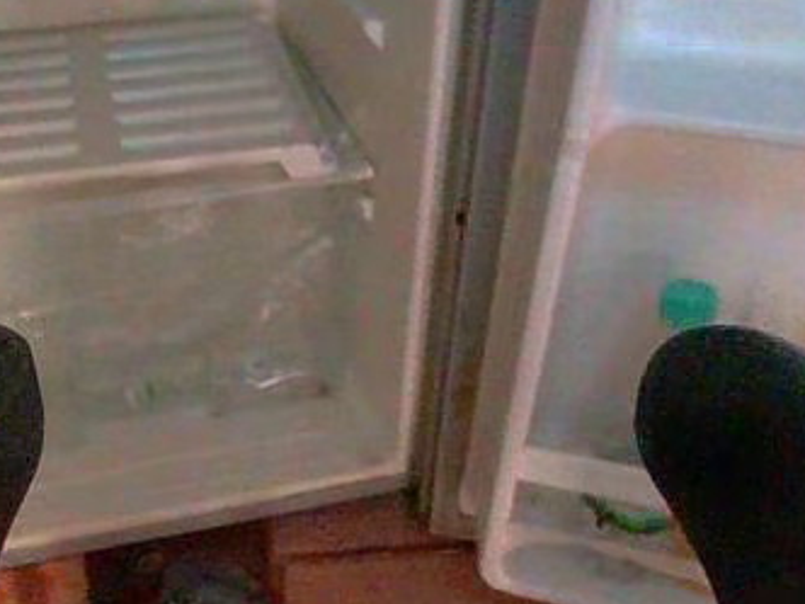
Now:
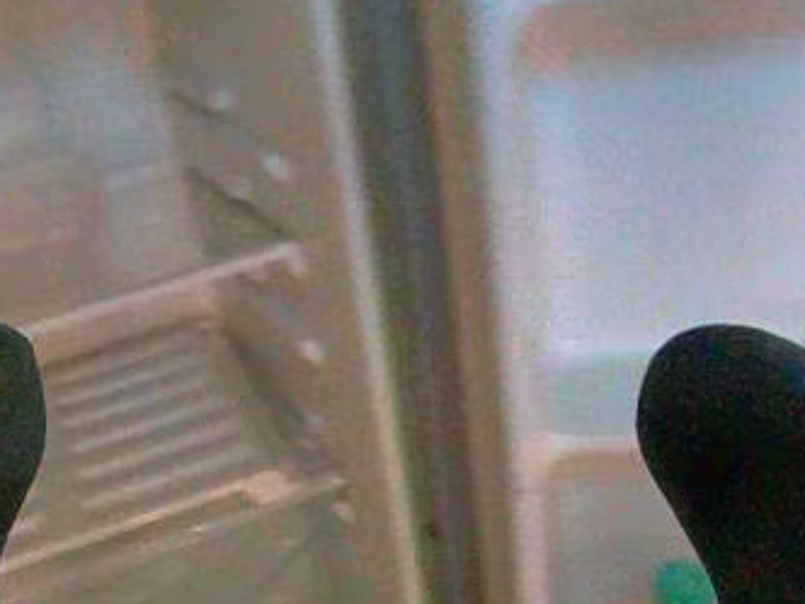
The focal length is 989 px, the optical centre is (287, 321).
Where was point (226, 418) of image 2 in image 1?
[270, 96]
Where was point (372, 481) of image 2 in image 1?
[404, 174]
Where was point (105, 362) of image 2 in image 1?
[156, 29]
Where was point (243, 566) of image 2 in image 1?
[259, 240]
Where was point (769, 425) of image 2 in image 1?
on the gripper
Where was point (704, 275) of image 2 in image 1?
out of view
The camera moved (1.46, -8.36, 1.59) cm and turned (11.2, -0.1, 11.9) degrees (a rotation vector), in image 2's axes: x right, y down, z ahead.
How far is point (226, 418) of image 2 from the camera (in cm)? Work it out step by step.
Match in image 1: (270, 96)
Lens distortion: small
With the camera's turn undone = (270, 96) rotated by (-11.2, 0.1, -11.9) degrees = (247, 300)
Shift in y = 300 - 418 = -118 px
Pixels from centre = 300 - 321 = -21 px
Depth = (focal length * move down - pixels from centre * move ahead) / shift = (989 * (-8.36) - (-21) * 1.59) / (-118) = (-8268.04 - (-33.39)) / (-118) = -8234.65 / (-118) = 69.8 cm
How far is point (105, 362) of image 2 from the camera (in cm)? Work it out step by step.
Match in image 1: (156, 29)
Lens distortion: small
With the camera's turn undone = (156, 29) rotated by (-11.2, 0.1, -11.9) degrees = (126, 260)
Shift in y = 260 - 362 = -102 px
Pixels from centre = 260 - 321 = -61 px
Depth = (focal length * move down - pixels from centre * move ahead) / shift = (989 * (-8.36) - (-61) * 1.59) / (-102) = (-8268.04 - (-96.99)) / (-102) = -8171.05 / (-102) = 80.1 cm
